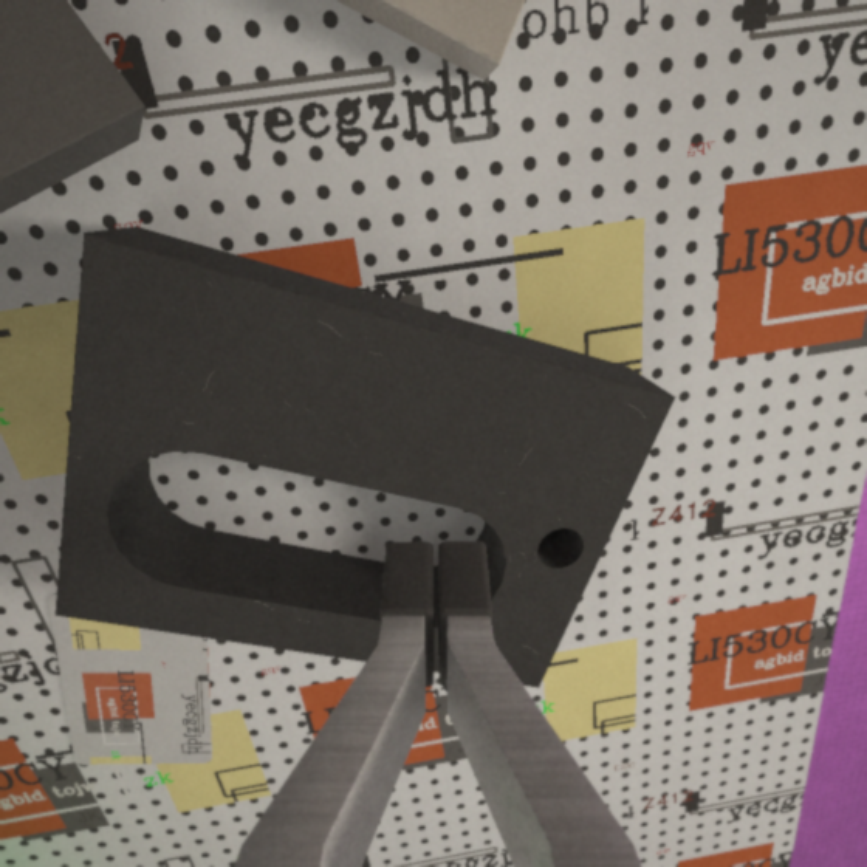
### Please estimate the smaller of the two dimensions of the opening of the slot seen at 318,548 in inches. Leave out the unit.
2

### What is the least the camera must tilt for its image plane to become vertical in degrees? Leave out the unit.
67

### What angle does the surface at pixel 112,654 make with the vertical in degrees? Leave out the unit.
90

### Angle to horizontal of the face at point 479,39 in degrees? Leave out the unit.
1

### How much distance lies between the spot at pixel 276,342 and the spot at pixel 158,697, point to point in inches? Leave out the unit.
7

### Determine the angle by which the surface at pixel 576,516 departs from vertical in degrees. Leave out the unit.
90

